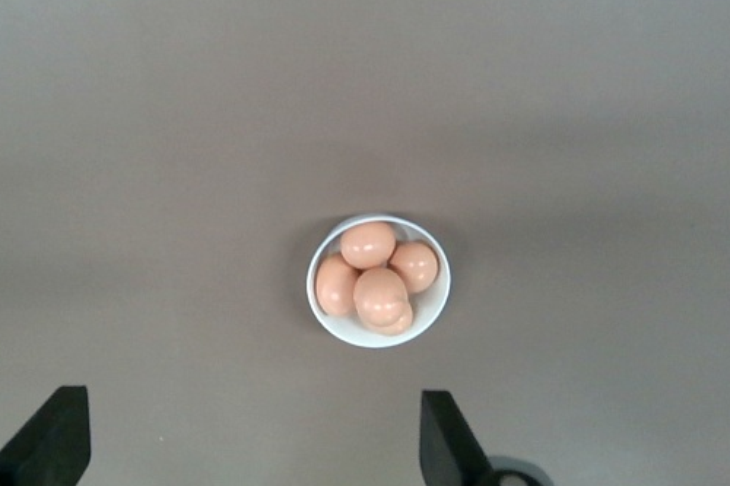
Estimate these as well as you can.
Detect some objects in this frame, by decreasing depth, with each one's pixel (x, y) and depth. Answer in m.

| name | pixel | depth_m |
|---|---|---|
| white bowl | [428, 305] | 0.483 |
| brown egg | [405, 321] | 0.473 |
| brown egg | [336, 280] | 0.468 |
| brown egg | [416, 264] | 0.465 |
| brown egg | [365, 245] | 0.455 |
| brown egg | [380, 297] | 0.434 |

